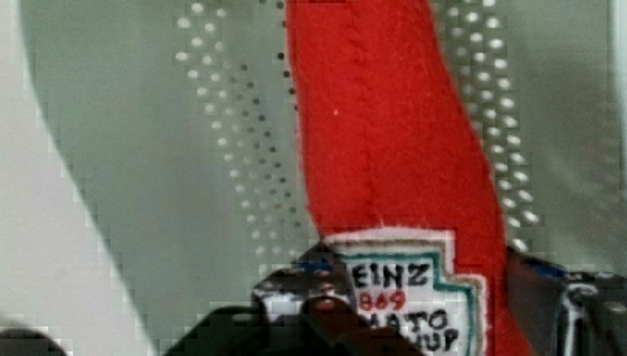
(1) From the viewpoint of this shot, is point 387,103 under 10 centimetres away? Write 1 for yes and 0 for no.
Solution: 0
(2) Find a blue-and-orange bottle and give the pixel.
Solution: This image doesn't seem to have a blue-and-orange bottle in it.
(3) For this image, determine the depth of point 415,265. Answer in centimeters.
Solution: It's about 16.9 centimetres away.
